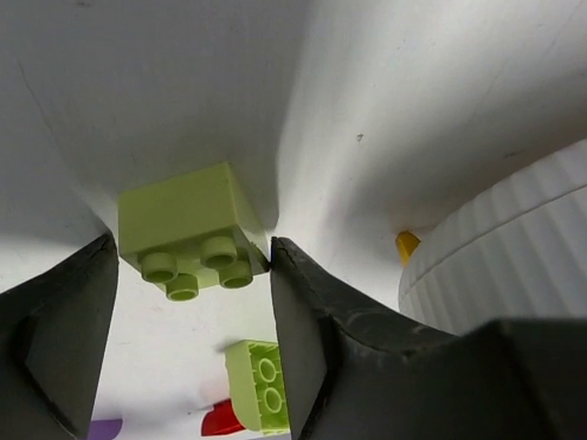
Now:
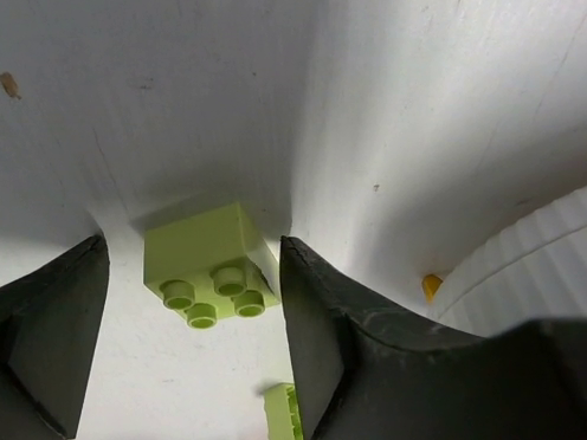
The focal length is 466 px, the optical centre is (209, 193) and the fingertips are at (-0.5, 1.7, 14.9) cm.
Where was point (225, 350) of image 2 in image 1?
[185, 312]
